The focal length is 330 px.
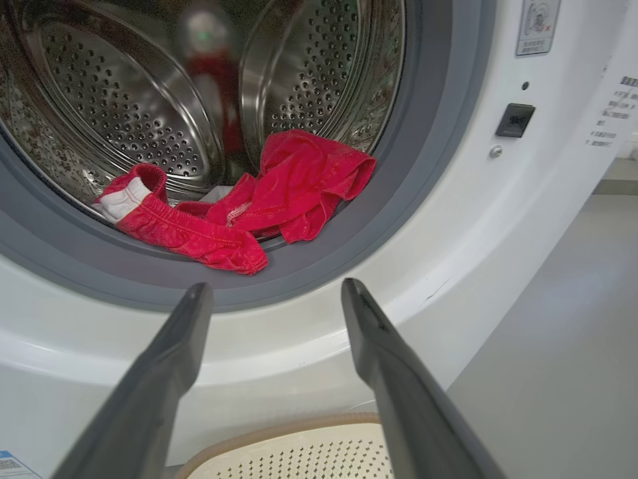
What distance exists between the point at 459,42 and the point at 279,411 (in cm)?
36.2

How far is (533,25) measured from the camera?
18.6 cm

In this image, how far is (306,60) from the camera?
43.8 centimetres

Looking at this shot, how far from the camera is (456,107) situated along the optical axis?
20.2 cm

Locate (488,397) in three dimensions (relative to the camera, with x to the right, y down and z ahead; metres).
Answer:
(0.277, 0.261, 0.564)

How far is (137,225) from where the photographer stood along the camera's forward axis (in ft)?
0.839

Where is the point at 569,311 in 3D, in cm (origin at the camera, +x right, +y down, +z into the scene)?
(56.2, 16.1, 77.9)

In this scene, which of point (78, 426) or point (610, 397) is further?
point (610, 397)

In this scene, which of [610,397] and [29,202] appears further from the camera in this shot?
[610,397]

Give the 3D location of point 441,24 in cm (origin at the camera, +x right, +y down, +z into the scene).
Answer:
(6.7, -11.8, 18.1)

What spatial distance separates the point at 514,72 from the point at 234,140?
0.373 metres

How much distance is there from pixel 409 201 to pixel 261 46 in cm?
31.3

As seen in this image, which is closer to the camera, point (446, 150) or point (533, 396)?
point (446, 150)

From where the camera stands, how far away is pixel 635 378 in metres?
0.650

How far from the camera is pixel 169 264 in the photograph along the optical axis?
0.257 m

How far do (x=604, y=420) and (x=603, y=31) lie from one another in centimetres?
64.4

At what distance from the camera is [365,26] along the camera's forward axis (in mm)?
424

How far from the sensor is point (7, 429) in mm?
250

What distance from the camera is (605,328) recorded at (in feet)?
2.458

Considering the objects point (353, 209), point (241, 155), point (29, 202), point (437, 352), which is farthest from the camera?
point (241, 155)

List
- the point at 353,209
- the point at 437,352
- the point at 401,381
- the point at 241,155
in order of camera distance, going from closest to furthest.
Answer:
the point at 401,381 → the point at 353,209 → the point at 437,352 → the point at 241,155

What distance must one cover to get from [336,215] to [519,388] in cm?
52.9

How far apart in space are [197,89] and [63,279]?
332mm
